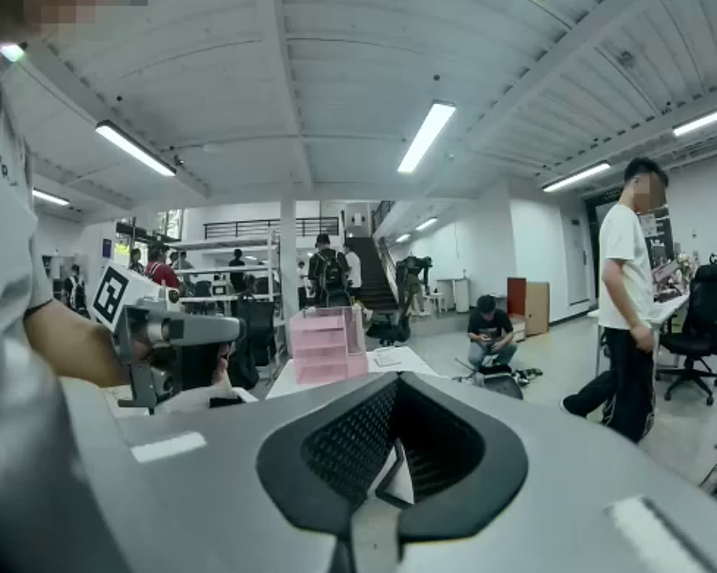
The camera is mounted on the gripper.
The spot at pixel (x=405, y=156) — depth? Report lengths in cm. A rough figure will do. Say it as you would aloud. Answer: two hundred nine centimetres
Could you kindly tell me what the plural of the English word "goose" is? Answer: It is "geese".
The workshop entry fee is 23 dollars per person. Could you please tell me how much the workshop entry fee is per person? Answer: 23 dollars
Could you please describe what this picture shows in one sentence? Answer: A wide-angle view of a busy indoor workspace with a black gripper in the foreground, several people standing, walking or crouching, and tables, shelves and a staircase behind them.
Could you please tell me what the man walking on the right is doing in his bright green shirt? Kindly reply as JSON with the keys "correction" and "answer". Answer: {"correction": "His shirt is white, not bright green.", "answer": "He appears to be walking beside a table."}
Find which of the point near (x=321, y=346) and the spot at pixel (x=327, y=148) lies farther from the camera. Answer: the spot at pixel (x=327, y=148)
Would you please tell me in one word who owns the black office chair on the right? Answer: Unknown
